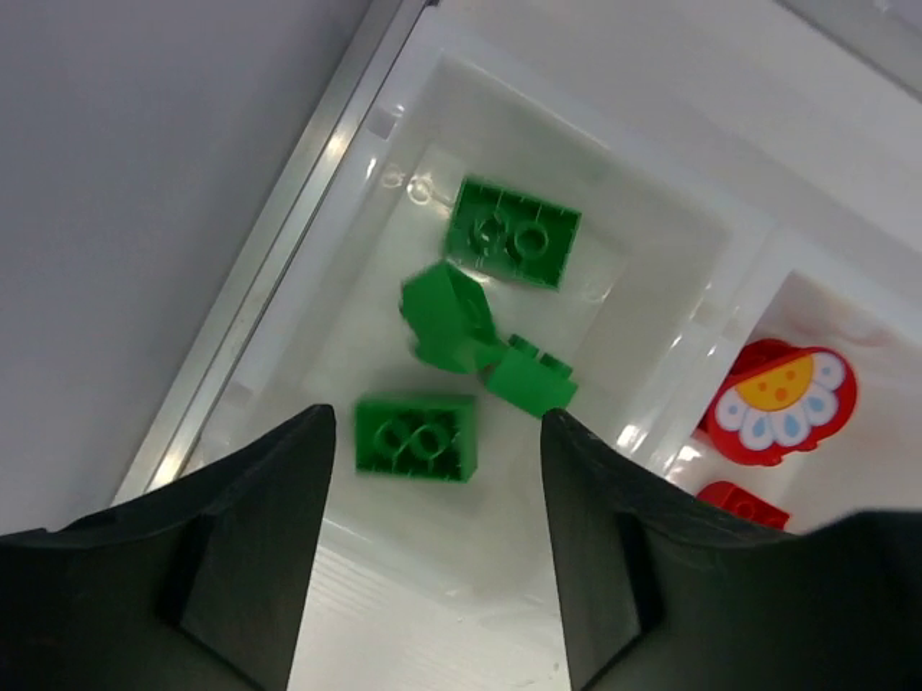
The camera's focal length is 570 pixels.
Prompt: To grab the green brick at x=421, y=435 from the side while staying clear of the small red square plastic brick at x=725, y=495, approach from its right or left side, camera's view? Answer in JSON.
Response: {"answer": "left"}

Prompt: Were the wrist camera rolled upside down about its lens axis, would the small red square plastic brick at x=725, y=495 show up to the left or right of the green brick at x=421, y=435? Answer in JSON.
Response: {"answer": "left"}

Prompt: From the camera's point of view, which way should the gripper move to reach the red round lego at x=785, y=396, right or left? Answer in JSON.
Response: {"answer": "right"}

Prompt: From the camera's view, to which side is the red round lego at x=785, y=396 displaced from the gripper, left or right? Answer in JSON.
Response: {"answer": "right"}

